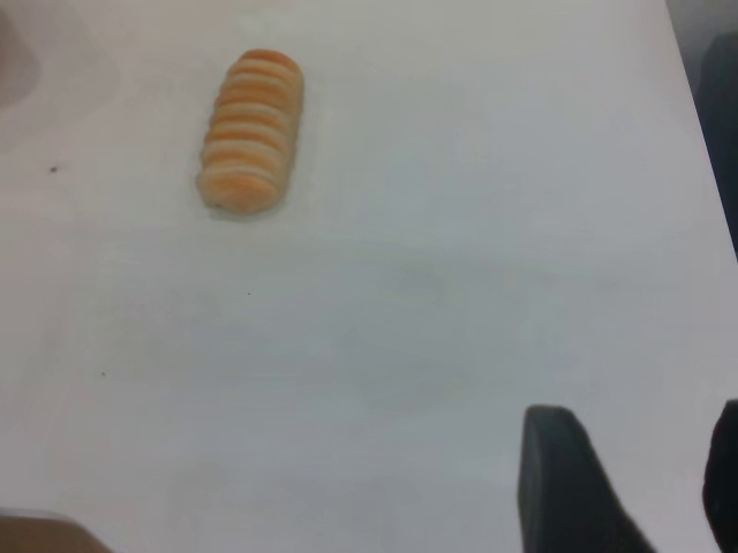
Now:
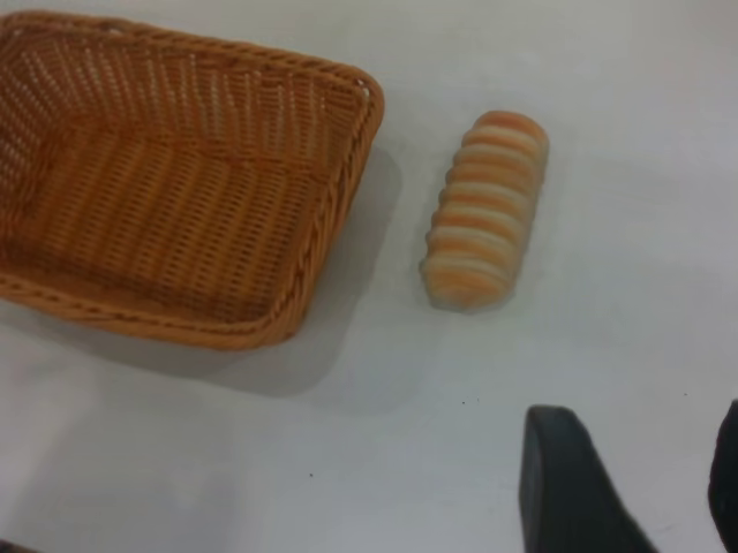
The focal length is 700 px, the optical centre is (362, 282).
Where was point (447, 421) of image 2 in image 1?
[236, 311]
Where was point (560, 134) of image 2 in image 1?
[315, 76]
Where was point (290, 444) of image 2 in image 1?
[79, 350]
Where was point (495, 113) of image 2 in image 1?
[256, 51]
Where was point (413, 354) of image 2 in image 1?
[198, 260]
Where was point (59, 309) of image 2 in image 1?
out of view
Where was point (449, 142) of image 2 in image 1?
[217, 83]
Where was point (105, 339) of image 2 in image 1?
out of view
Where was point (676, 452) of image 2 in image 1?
[428, 312]
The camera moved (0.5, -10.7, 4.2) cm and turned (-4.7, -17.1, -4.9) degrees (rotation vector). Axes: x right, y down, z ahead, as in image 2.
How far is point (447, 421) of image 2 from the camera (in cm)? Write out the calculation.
Match in image 1: (236, 311)
Lens distortion: small
Corrected for the turn = (236, 311) rotated by (4.7, 17.1, 4.9) degrees = (447, 251)
Shift in y = 251 - 421 = -170 px
Pixels from centre = 251 - 282 = -31 px
Depth = (focal length * move down - pixels from centre * move ahead) / shift = (700 * (-10.7) - (-31) * 4.2) / (-170) = (-7490 - (-130.2)) / (-170) = -7359.8 / (-170) = 43.3 cm
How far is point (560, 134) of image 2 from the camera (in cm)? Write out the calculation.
Match in image 1: (315, 76)
Lens distortion: small
Corrected for the turn = (315, 76) rotated by (4.7, 17.1, 4.9) degrees = (550, 10)
Shift in y = 10 - 134 = -124 px
Pixels from centre = 10 - 282 = -272 px
Depth = (focal length * move down - pixels from centre * move ahead) / shift = (700 * (-10.7) - (-272) * 4.2) / (-124) = (-7490 - (-1142.4)) / (-124) = -6347.6 / (-124) = 51.2 cm
